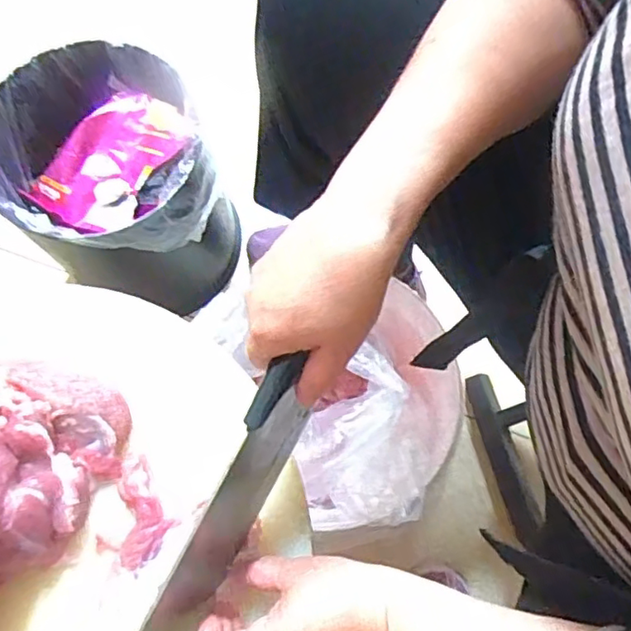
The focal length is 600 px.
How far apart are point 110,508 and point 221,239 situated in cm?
37.7

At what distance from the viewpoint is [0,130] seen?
0.615 metres

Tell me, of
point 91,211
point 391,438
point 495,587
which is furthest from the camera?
point 495,587

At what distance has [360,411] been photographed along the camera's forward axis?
501mm

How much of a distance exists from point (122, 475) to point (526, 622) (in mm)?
277

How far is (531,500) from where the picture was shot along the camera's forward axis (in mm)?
707

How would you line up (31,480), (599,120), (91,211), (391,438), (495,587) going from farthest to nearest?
1. (495,587)
2. (91,211)
3. (391,438)
4. (31,480)
5. (599,120)

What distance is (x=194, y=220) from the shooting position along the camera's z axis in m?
0.601

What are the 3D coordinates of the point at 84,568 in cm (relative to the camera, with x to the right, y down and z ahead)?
(-16.2, 17.8, 41.5)

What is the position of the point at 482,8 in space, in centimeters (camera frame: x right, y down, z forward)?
(8.7, -15.9, 31.5)

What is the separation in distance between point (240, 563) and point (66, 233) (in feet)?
1.075

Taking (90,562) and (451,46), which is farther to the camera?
(90,562)

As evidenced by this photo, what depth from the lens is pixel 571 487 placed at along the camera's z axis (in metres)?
0.322

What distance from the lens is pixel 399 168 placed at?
305 millimetres

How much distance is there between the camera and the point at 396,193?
30.0 centimetres

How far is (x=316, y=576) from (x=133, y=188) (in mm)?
418

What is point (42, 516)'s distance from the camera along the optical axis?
38.6cm

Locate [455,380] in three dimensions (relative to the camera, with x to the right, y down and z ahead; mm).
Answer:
(121, 56, 514)

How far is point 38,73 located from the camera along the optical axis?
0.609 m

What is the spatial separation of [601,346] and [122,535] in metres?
0.343

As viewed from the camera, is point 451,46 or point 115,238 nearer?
point 451,46

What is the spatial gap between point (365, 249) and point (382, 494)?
0.794 ft
